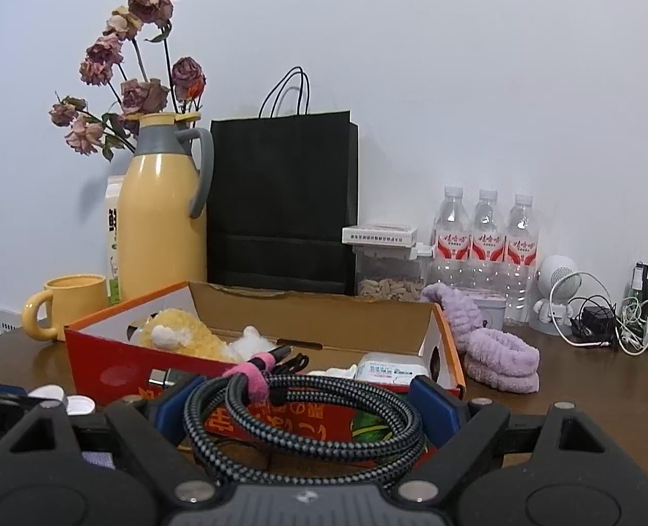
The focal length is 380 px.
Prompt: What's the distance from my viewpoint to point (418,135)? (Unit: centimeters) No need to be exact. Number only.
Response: 63

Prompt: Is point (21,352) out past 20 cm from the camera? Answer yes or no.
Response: Yes

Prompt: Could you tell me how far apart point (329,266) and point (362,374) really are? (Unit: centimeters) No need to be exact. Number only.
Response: 29

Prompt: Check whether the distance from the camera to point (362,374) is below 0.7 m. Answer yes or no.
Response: Yes

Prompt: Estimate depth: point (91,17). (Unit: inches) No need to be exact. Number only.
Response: 29

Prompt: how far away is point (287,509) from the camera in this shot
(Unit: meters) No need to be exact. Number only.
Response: 0.05

